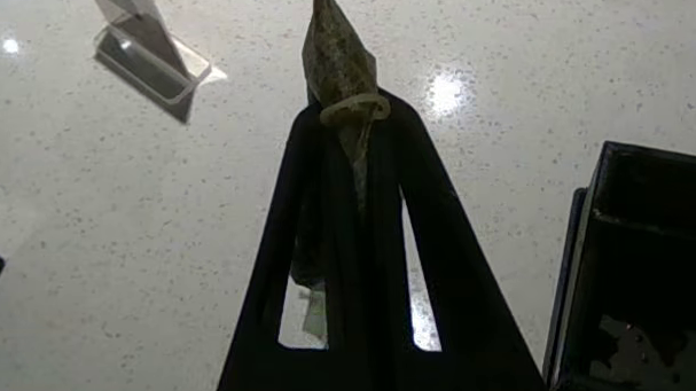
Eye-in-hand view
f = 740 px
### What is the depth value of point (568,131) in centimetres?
roughly 49.1 cm

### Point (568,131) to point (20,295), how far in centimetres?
roughly 37.8 cm

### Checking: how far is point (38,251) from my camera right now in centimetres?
roughly 49.7 cm

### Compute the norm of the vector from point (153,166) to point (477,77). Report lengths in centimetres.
roughly 23.7 cm

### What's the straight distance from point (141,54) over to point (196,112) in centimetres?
roughly 7.3 cm

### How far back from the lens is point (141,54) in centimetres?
roughly 55.9 cm

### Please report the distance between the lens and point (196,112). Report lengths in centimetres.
roughly 53.4 cm

